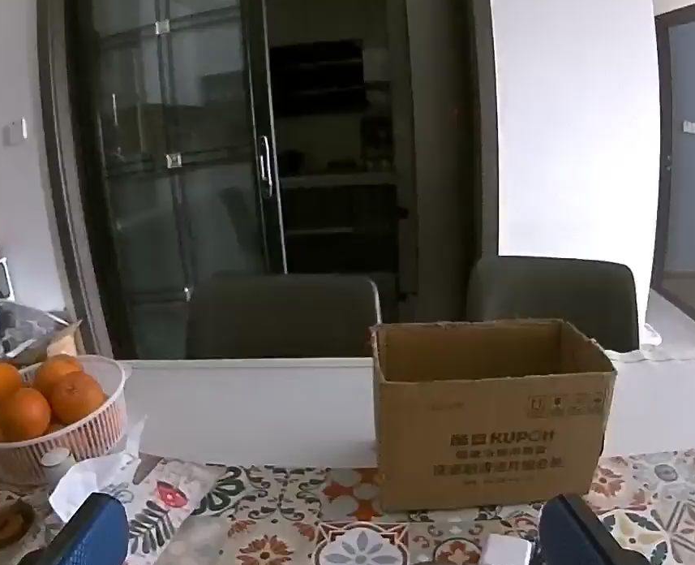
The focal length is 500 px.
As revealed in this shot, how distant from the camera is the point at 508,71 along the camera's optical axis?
142.1 cm

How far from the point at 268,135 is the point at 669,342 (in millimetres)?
2451

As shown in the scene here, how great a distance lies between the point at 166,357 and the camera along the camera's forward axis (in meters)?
1.958

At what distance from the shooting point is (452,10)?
156.8 cm

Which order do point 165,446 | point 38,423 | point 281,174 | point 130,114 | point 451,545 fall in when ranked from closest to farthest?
point 451,545
point 38,423
point 165,446
point 130,114
point 281,174

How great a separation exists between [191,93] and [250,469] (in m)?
1.458

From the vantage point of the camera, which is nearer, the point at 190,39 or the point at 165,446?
the point at 165,446

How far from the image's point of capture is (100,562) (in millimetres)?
85

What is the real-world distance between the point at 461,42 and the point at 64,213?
5.112 ft

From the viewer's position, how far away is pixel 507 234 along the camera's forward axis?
1572 millimetres

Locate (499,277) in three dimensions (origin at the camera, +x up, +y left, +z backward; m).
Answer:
(0.016, -0.310, -0.987)

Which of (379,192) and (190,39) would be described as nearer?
(190,39)

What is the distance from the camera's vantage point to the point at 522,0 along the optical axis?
4.418 ft

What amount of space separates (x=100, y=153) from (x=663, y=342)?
9.829 ft

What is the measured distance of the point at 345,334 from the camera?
2.860 ft

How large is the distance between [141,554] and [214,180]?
1496mm

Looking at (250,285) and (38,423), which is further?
(250,285)

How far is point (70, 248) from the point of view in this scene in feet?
5.536

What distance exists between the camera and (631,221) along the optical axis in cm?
153.0

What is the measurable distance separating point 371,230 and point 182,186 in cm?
73.2

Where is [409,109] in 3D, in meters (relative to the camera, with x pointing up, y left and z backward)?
(0.622, -0.219, -1.700)

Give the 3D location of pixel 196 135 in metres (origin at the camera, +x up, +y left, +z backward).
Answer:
(0.531, 0.525, -1.666)

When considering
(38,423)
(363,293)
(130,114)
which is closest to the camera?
(38,423)
